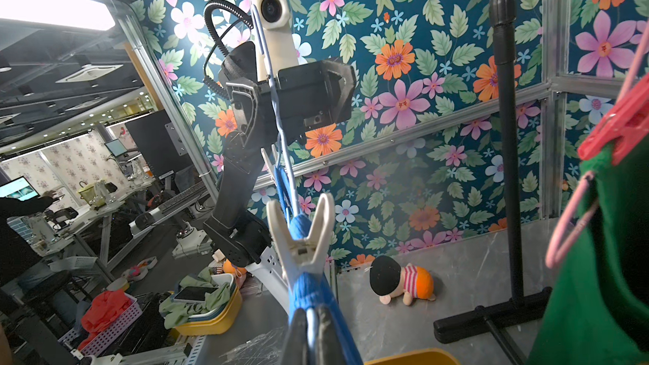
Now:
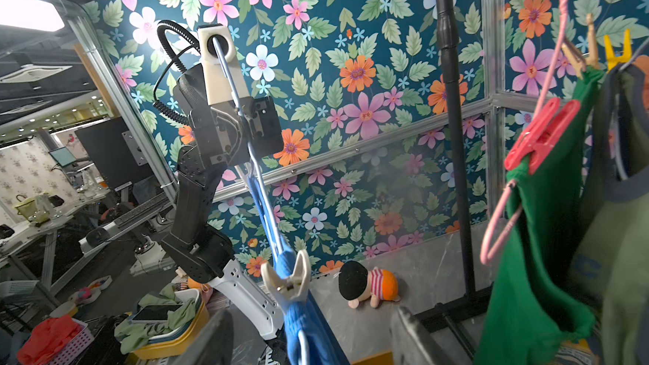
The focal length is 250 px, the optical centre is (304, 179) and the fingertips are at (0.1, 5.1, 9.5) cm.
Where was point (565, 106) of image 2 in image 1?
out of view
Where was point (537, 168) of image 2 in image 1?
[624, 157]
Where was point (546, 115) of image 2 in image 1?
[641, 93]
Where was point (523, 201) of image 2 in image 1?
[600, 197]
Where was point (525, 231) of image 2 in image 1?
[599, 231]
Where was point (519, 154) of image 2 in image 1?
[600, 141]
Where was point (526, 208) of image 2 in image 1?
[603, 205]
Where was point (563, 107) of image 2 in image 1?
out of view
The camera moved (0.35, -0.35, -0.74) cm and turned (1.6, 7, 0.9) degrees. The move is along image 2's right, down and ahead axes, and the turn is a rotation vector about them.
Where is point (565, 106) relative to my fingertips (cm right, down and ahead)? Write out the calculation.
Same point in image 1: out of view, so can't triangulate
Depth ≈ 16.7 cm
Right of the camera ≈ 17.4 cm
Down from the camera ≈ -4.5 cm
From the fingertips = (right, down, depth) - fingertips = (17.4, -4.5, 16.7) - (0.1, 5.1, 9.5) = (17.3, -9.6, 7.2) cm
Would closing now pinch that exact spot? no
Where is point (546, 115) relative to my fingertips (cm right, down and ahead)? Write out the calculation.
Same point in image 1: (641, 93)
Lens distortion: small, but non-square pixels can throw off triangulation
Depth ≈ 16.9 cm
Right of the camera ≈ 16.4 cm
Down from the camera ≈ -4.0 cm
From the fingertips = (right, down, depth) - fingertips = (16.4, -4.0, 16.9) - (0.1, 5.1, 9.5) = (16.3, -9.1, 7.4) cm
Would closing now pinch that exact spot? no
